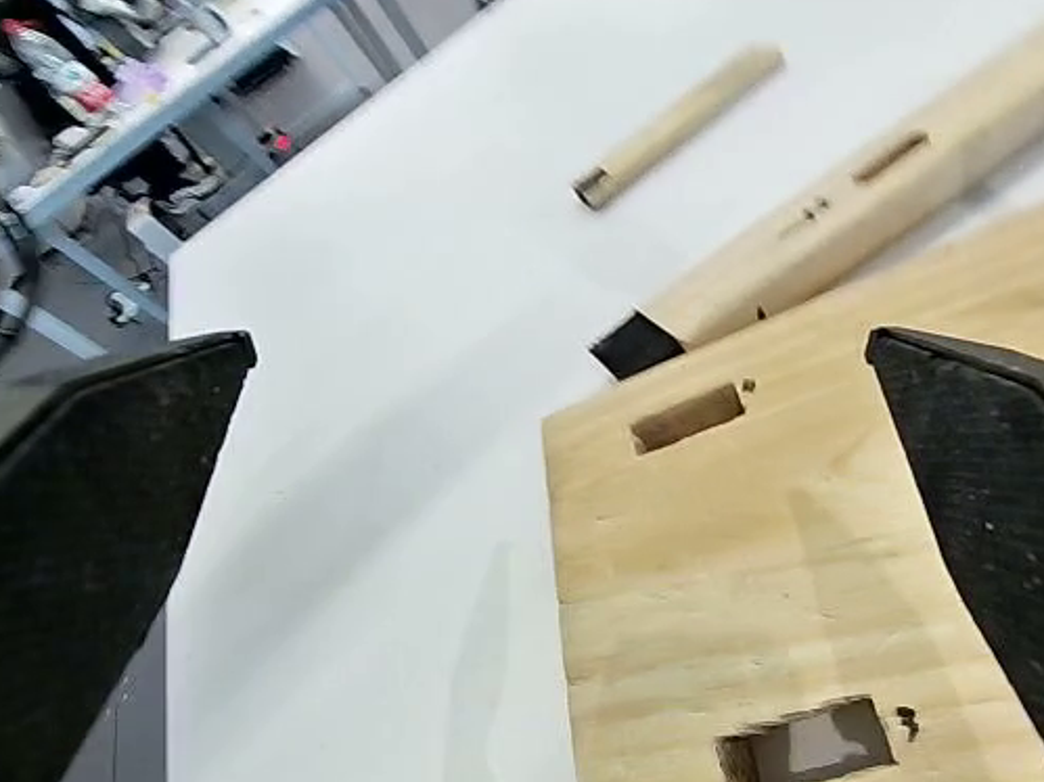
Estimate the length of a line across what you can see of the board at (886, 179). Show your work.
Physical span ≈ 3.5 cm
Edges: (865, 148), (918, 223)
Apparent span = √((918 − 865)² + (223 − 148)²) = 92 px
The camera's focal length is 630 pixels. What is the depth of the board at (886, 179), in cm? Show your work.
Depth = focal length × physical span ÷ apparent span = 630 × 3.5 ÷ 92 = 24.0 cm
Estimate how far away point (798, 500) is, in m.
0.16
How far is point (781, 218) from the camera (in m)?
0.24
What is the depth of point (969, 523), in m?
0.08
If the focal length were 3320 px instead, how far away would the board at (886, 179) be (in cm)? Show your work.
Depth = focal length × physical span ÷ apparent span = 3320 × 3.5 ÷ 92 = 126.3 cm
